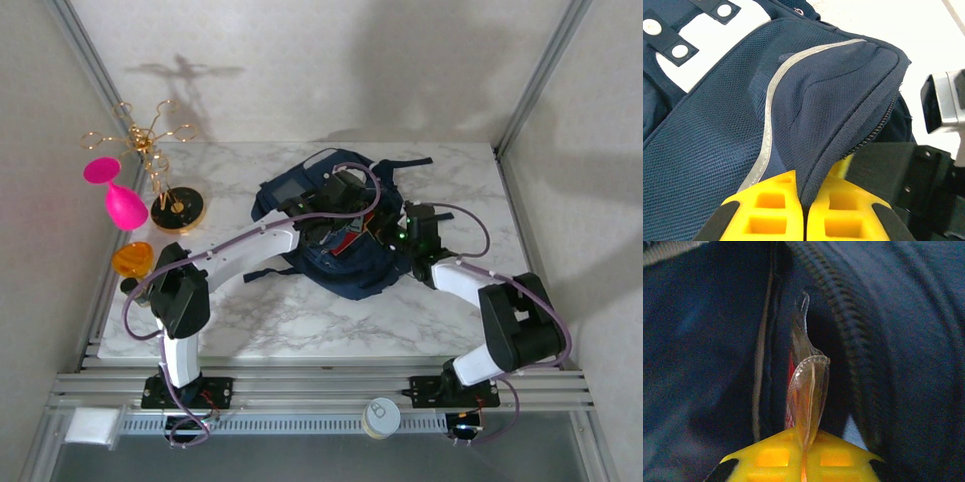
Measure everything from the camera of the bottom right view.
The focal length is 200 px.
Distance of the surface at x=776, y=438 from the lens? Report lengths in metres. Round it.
I'd say 0.08 m.
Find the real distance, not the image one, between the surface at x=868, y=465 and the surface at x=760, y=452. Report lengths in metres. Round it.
About 0.04 m.
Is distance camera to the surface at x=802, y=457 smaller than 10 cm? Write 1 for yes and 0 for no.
1
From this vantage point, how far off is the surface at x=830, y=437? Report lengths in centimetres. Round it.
I'd estimate 8 cm.
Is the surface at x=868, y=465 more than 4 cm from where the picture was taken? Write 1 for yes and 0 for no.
1
